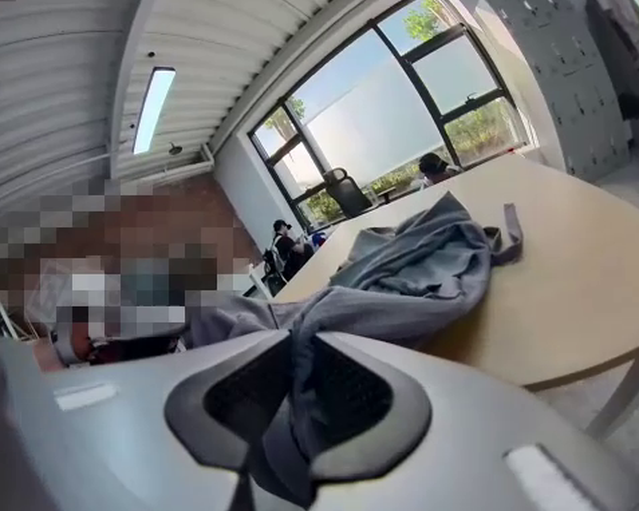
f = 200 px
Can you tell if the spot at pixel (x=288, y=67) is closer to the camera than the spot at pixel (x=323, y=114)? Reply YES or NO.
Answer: YES
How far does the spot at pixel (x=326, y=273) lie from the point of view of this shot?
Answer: I'd say 2.3 feet.
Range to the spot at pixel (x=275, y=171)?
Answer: I'd estimate 10.6 feet.
